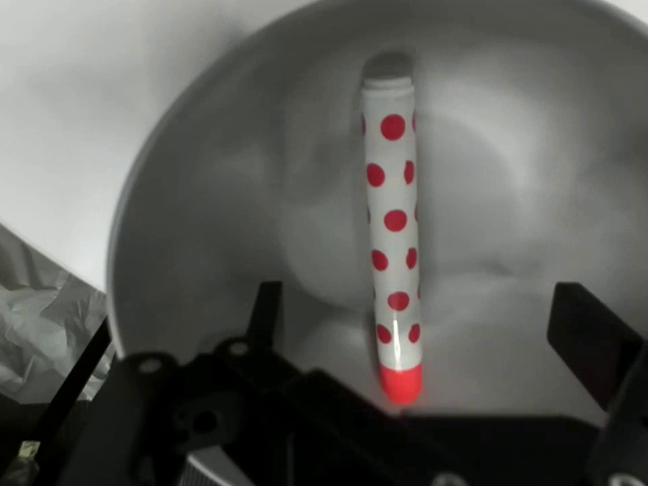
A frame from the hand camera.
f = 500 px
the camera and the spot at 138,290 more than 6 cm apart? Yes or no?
yes
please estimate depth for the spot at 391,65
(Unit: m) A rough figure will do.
0.15
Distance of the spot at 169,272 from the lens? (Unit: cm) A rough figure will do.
14
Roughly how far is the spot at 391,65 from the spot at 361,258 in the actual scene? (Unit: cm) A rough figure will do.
7
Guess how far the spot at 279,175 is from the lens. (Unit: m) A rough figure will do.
0.17
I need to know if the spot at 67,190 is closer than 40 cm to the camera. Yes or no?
yes
